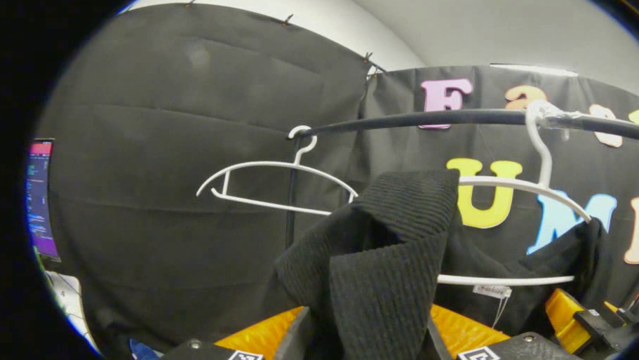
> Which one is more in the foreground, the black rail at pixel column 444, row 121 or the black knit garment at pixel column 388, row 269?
black knit garment
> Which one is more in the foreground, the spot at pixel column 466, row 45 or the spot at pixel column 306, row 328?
spot at pixel column 306, row 328
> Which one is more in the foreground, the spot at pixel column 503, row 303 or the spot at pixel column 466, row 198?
spot at pixel column 503, row 303
